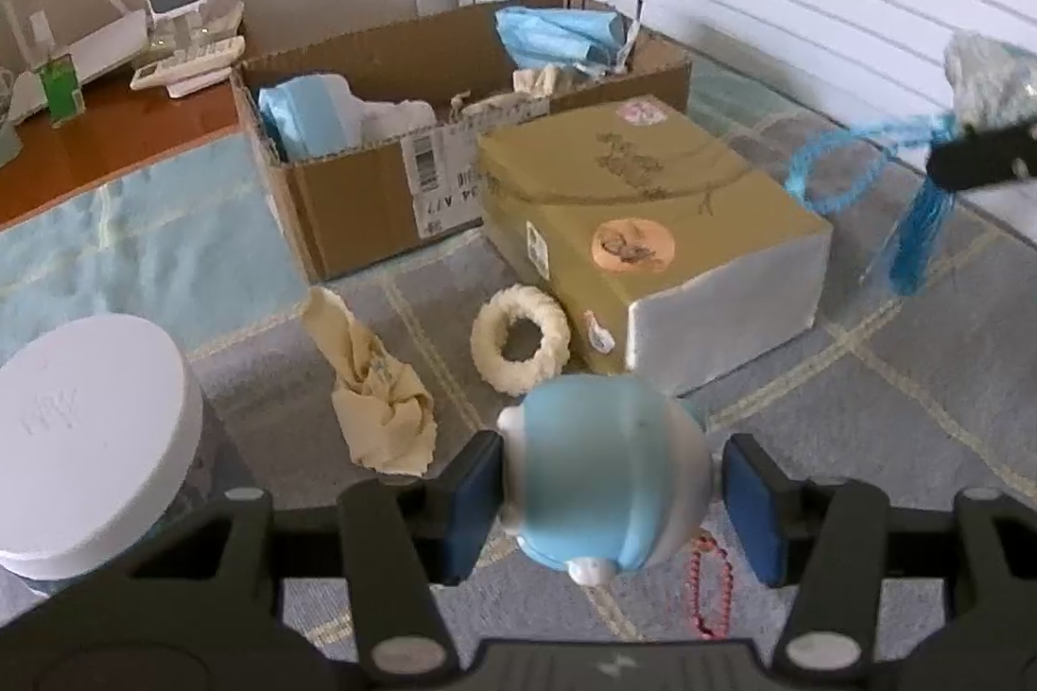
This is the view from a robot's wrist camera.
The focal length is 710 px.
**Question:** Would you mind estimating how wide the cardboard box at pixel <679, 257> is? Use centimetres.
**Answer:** That'd be about 9.7cm.

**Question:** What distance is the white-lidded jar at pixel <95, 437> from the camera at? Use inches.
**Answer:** The white-lidded jar at pixel <95, 437> sits about 6.4in away.

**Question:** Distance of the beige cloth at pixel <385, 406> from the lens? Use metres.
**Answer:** The camera is 0.235m from the beige cloth at pixel <385, 406>.

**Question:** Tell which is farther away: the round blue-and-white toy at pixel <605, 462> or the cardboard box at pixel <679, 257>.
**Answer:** The more distant is the cardboard box.

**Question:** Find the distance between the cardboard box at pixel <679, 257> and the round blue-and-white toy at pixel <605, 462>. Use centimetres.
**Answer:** Around 12.2cm, point to point.

